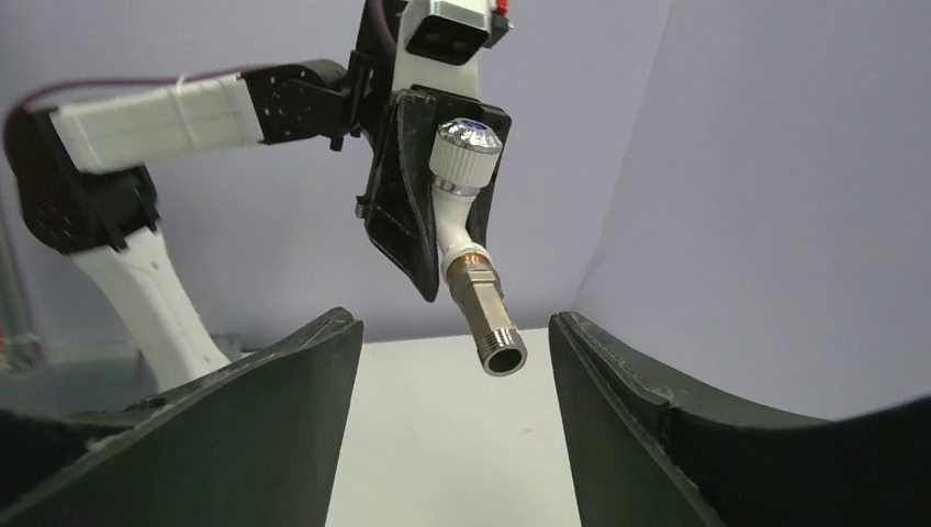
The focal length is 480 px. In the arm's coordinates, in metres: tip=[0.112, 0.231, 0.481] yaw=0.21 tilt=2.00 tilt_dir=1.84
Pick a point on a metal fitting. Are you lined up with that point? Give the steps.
Metal fitting: pixel (473, 280)
Going straight down, the gripper lands: below the picture
Error right in the picture ≈ 0.011 m
Error up in the picture ≈ 0.072 m
Picture right, in the arm's axes = (cos(yaw), sin(yaw)) = (cos(0.21), sin(0.21)) = (0.978, 0.208)
Picture up, in the arm's axes = (-sin(yaw), cos(yaw)) = (-0.208, 0.978)
Move = error right × picture right + error up × picture up = 0.011 × (0.978, 0.208) + 0.072 × (-0.208, 0.978) = (-0.004, 0.073) m
Goal = tip + move = (0.112, 0.231) + (-0.004, 0.073) = (0.108, 0.304) m
Distance to move = √((-0.004)² + 0.073²) = 0.073 m
Lined up (within 0.02 m)? 0.073 ≥ 0.02, so no
